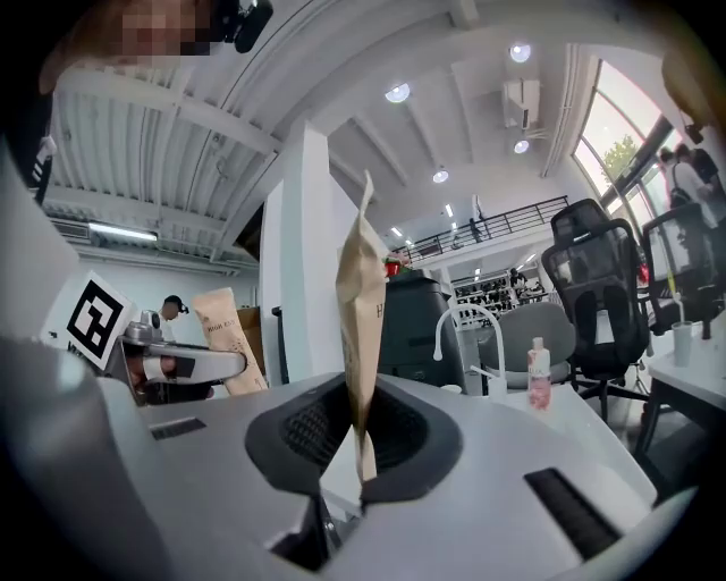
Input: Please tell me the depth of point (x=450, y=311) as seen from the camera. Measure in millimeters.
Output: 512 mm
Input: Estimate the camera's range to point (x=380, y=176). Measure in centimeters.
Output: 525.6 cm
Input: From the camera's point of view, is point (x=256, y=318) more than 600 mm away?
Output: yes
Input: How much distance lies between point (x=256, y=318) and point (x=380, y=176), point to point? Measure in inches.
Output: 229.1 in
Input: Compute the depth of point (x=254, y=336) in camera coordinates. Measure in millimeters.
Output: 1493 mm
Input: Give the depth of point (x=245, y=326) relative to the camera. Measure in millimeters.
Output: 1449 mm
